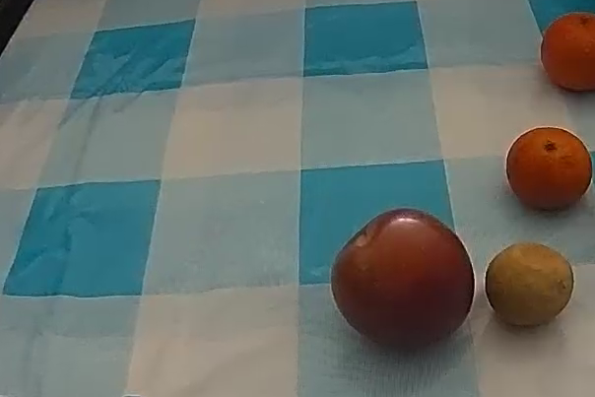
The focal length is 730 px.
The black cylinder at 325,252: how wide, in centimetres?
I can't find the black cylinder in this picture.
